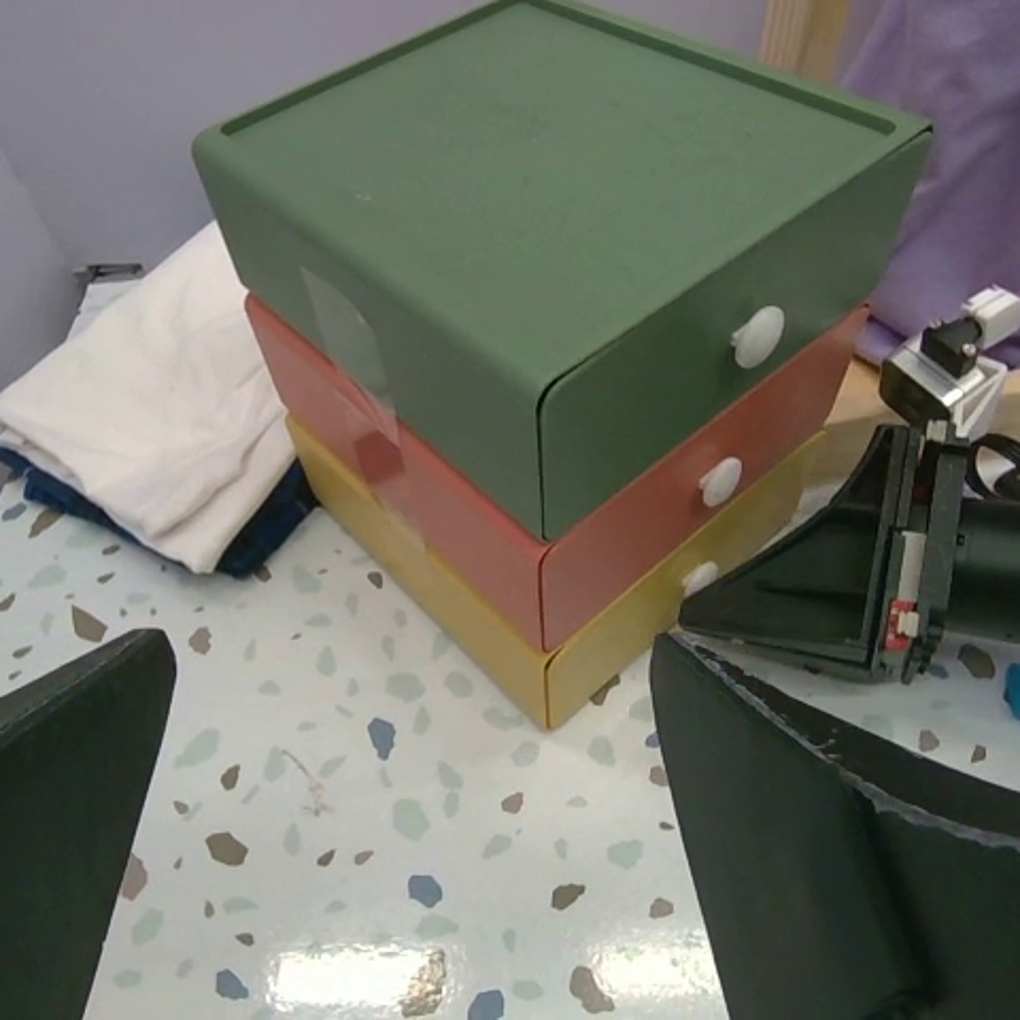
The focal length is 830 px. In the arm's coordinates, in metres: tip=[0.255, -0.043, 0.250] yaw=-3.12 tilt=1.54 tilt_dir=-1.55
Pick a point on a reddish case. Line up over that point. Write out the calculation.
Reddish case: at (549, 585)
Spot straight below the gripper: (501, 958)
Error right in the picture ≈ 0.030 m
Error up in the picture ≈ 0.088 m
Picture right, in the arm's axes = (cos(yaw), sin(yaw)) = (cos(-3.12), sin(-3.12)) = (-1.000, -0.022)
Picture up, in the arm's axes = (-sin(yaw), cos(yaw)) = (0.022, -1.000)
Move = error right × picture right + error up × picture up = 0.030 × (-1.000, -0.022) + 0.088 × (0.022, -1.000) = (-0.028, -0.089) m
Target = tip + move = (0.255, -0.043) + (-0.028, -0.089) = (0.227, -0.132) m
Length of the move = √((-0.028)² + (-0.089)²) = 0.093 m
Lined up before the move (within 0.02 m)? 0.093 ≥ 0.02, so no
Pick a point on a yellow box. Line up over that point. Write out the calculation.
Yellow box: at (549, 685)
Spot straight below the gripper: (501, 958)
Error right in the picture ≈ 0.028 m
Error up in the picture ≈ 0.091 m
Picture right, in the arm's axes = (cos(yaw), sin(yaw)) = (cos(-3.12), sin(-3.12)) = (-1.000, -0.022)
Picture up, in the arm's axes = (-sin(yaw), cos(yaw)) = (0.022, -1.000)
Move = error right × picture right + error up × picture up = 0.028 × (-1.000, -0.022) + 0.091 × (0.022, -1.000) = (-0.026, -0.092) m
Target = tip + move = (0.255, -0.043) + (-0.026, -0.092) = (0.229, -0.135) m
Length of the move = √((-0.026)² + (-0.092)²) = 0.096 m
Lined up before the move (within 0.02 m)? 0.096 ≥ 0.02, so no
